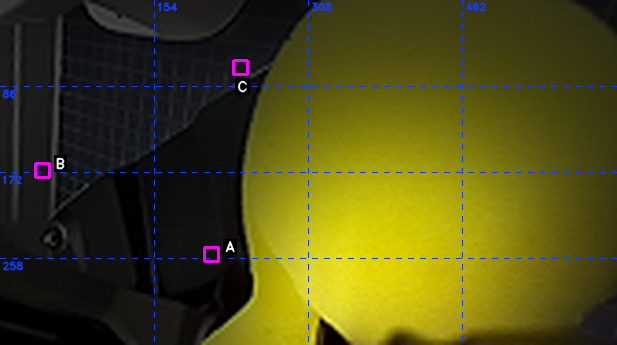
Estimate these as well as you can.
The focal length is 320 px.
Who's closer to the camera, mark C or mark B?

Mark C

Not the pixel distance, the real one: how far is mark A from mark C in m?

0.428 meters

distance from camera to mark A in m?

0.451 meters

